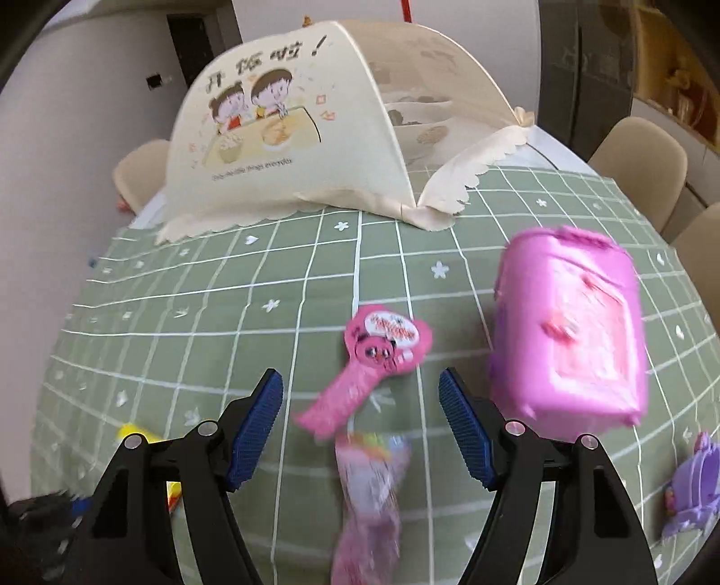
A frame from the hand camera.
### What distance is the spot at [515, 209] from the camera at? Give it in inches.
Around 9.7 in.

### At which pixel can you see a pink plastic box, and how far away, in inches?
[572, 333], 3.3 in

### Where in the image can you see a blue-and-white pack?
No blue-and-white pack in this image.

